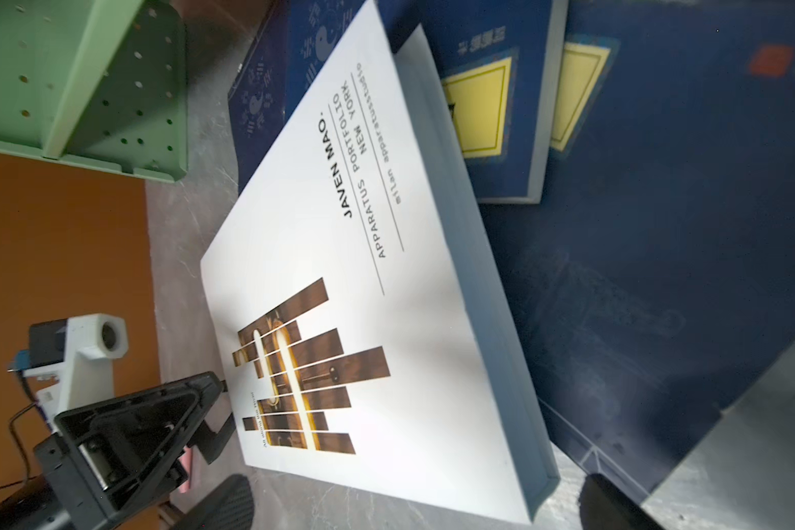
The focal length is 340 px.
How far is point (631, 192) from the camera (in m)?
0.105
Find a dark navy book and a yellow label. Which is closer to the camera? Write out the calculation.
Dark navy book: pixel (729, 181), depth ≈ 8.8 cm
Yellow label: pixel (478, 87), depth ≈ 12.6 cm
Compare the depths: 8.8 < 12.6
Answer: dark navy book
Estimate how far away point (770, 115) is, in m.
0.082
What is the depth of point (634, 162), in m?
0.104
